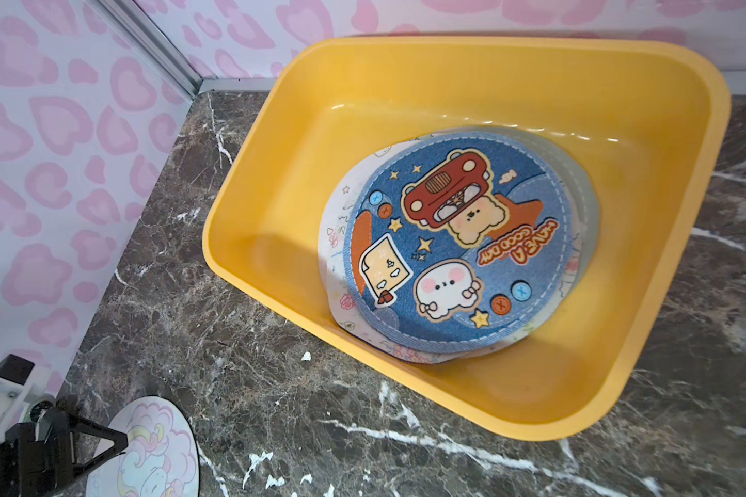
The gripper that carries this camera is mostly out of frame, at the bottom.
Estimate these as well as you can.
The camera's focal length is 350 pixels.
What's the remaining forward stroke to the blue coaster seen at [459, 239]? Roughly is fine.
21 cm.

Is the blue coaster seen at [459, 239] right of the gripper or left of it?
Right.

